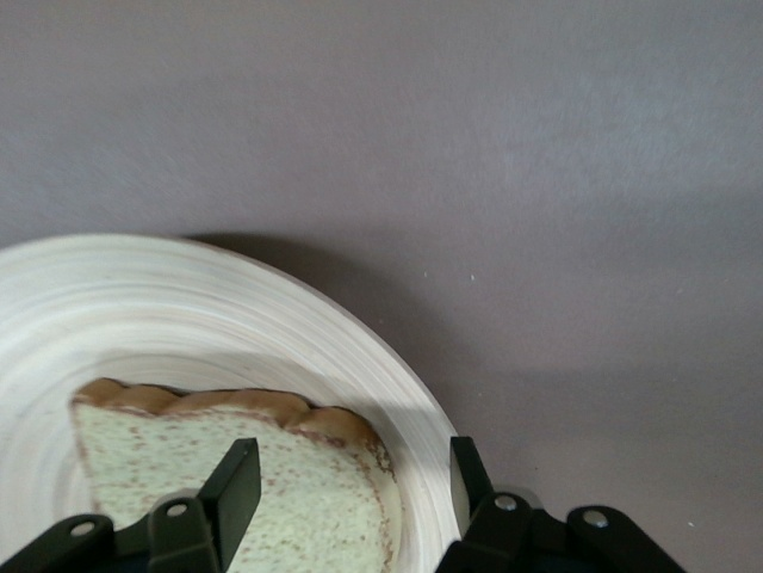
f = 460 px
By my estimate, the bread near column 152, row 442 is 0.20 m from the camera.
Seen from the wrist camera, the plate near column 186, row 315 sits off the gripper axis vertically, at 0.05 m up.
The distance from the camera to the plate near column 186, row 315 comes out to 0.18 m.
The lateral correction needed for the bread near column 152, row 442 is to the left.
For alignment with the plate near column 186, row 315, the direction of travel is left.
